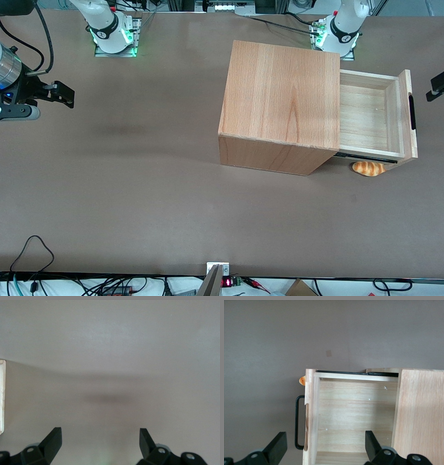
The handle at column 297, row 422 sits 40 cm from the camera.
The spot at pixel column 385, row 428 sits 46 cm from the camera.
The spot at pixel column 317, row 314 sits 61 cm from the camera.
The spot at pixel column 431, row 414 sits 34 cm from the camera.
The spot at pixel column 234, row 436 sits 66 cm from the camera.
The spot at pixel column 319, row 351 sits 63 cm from the camera.
